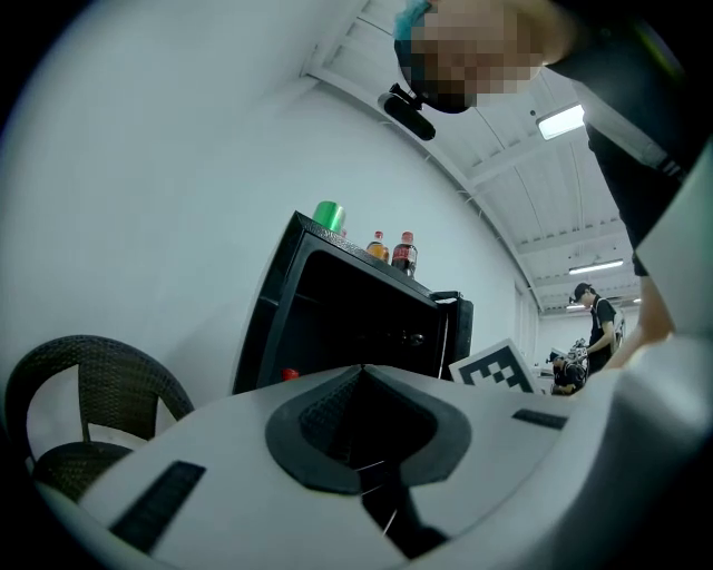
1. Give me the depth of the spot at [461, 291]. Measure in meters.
roughly 1.46 meters
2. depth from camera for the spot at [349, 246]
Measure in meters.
roughly 0.23 meters
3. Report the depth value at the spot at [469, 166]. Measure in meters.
roughly 1.56 meters
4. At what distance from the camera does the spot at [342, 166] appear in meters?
roughly 0.98 meters
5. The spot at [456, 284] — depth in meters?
roughly 1.43 meters
